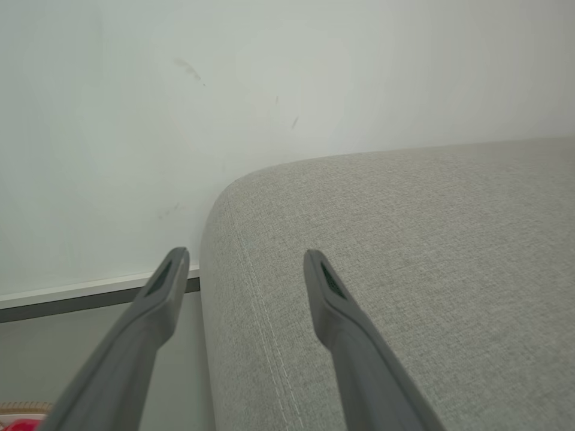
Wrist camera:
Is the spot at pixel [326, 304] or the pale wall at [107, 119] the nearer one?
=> spot at pixel [326, 304]
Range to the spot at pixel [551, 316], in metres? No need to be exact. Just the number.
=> 0.16
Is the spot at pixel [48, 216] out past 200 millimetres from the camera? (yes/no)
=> yes
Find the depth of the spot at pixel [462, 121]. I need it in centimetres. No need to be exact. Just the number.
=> 60
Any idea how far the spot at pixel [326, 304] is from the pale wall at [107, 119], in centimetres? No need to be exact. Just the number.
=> 44
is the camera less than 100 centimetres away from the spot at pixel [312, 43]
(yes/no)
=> yes
